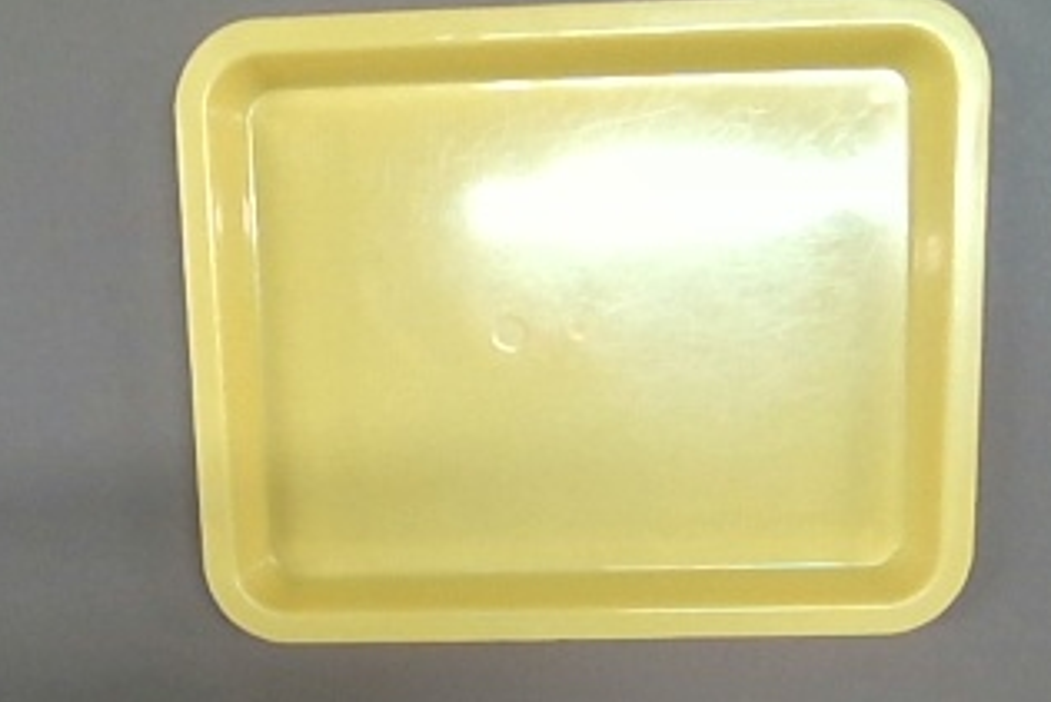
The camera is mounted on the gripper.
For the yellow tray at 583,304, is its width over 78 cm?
no
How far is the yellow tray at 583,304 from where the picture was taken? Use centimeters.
56.2
